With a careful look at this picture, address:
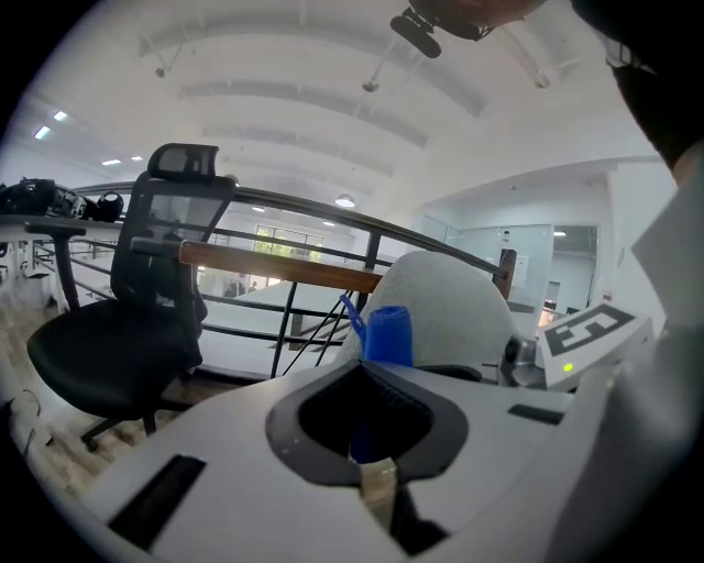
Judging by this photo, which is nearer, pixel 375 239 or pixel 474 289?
pixel 474 289

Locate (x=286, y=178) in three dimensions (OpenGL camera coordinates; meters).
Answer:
(-2.242, 3.410, -4.782)

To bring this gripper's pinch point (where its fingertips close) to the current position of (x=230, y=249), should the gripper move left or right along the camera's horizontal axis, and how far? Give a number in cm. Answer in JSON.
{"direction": "left", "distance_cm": 15.6}

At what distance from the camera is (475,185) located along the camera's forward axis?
181.0 centimetres

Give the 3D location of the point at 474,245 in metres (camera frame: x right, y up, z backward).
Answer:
(3.057, 0.906, -3.649)

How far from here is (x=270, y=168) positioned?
14.077 feet

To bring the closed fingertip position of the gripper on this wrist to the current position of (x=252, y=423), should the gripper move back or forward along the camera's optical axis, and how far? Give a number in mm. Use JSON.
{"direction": "back", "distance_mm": 64}

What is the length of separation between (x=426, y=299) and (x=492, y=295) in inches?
6.60

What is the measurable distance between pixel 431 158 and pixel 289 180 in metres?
4.399

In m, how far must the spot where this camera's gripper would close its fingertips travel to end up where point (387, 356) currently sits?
0.016

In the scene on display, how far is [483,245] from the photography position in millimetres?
3402

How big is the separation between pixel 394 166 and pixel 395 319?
5.021 meters

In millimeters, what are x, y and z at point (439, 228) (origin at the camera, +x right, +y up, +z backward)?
(2289, 1434, -4082)

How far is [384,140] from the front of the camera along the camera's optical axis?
306.5cm

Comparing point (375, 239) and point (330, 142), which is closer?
point (375, 239)

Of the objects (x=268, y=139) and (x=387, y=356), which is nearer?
(x=387, y=356)

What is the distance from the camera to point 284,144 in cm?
339.9

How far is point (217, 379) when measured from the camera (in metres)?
0.661

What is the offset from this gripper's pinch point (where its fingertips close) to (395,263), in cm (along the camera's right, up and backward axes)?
(4.5, 7.7, -9.9)

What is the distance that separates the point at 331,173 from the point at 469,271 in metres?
5.432

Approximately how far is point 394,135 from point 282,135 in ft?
8.783

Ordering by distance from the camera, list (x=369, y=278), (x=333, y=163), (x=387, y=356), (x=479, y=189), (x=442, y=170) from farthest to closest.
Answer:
(x=333, y=163) → (x=442, y=170) → (x=479, y=189) → (x=369, y=278) → (x=387, y=356)

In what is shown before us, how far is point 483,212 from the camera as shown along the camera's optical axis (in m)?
3.313

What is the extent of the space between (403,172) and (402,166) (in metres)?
0.233

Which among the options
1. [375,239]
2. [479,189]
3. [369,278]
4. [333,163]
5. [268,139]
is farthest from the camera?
[333,163]

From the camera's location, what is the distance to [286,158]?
3936 mm

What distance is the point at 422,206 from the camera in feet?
9.945
